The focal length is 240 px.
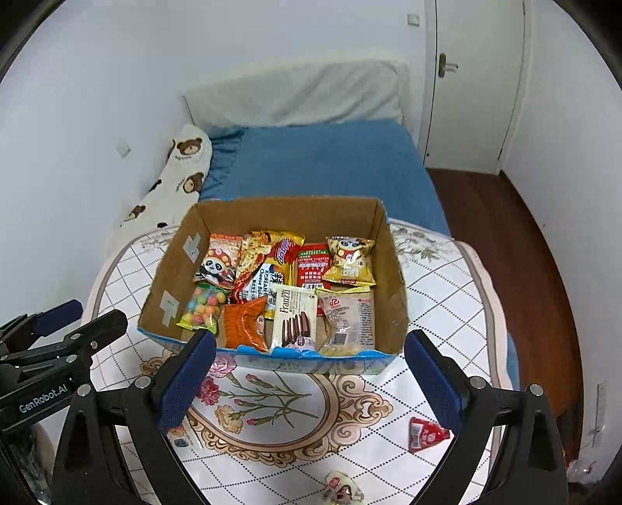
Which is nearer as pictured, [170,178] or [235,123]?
[170,178]

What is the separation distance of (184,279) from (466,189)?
2077 mm

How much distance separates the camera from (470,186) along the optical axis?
164.2cm

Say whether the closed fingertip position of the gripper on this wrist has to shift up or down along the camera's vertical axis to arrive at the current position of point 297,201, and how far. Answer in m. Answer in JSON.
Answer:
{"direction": "up", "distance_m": 0.146}

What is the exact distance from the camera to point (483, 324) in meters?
0.35

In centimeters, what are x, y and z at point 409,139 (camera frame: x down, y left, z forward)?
(-77.2, -62.0, 124.5)

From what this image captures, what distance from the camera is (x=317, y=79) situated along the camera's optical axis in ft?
3.79

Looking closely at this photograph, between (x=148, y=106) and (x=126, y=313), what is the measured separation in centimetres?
127.5

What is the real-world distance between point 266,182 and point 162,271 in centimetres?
90.4

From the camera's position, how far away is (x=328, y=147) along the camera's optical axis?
4.114 ft

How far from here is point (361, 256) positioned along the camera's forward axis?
1.325ft

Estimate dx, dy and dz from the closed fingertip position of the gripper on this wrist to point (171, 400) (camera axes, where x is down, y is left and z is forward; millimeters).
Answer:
(10, 49, -66)

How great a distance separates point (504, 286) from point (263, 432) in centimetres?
158.3

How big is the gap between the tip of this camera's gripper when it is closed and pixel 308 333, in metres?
0.22

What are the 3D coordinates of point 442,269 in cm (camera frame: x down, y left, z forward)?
(1.1, -26.7, 42.7)

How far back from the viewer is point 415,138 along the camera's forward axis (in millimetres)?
1626

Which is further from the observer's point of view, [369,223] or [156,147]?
[156,147]

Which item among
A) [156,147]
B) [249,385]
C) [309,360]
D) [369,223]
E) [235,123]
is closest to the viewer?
[309,360]

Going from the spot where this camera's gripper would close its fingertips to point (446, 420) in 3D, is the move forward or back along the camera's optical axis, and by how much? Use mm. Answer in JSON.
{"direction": "back", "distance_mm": 67}

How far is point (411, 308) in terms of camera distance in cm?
37.7

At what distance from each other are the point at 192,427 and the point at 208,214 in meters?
0.40

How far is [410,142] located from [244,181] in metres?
1.00

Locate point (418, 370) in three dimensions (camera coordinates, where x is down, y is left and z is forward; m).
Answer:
(0.047, -0.048, 0.091)

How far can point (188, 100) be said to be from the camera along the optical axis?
123.6 centimetres

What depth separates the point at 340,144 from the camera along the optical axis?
1.26 metres

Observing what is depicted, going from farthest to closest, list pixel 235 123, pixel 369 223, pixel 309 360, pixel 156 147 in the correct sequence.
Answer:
1. pixel 235 123
2. pixel 156 147
3. pixel 369 223
4. pixel 309 360

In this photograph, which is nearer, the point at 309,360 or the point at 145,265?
the point at 309,360
